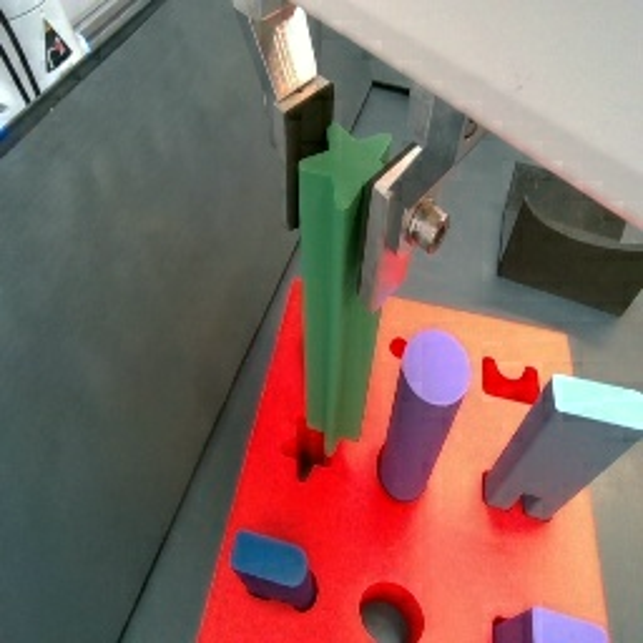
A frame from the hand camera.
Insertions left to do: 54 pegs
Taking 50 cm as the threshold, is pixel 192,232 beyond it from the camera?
No
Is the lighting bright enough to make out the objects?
Yes, the scene is bright enough to see the objects clearly.
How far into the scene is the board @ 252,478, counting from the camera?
Approximately 27.1 cm
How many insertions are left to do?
54 pegs
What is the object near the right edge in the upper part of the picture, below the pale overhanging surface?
A dark block with a curved cutout
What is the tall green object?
It is a long peg with a star-shaped end.
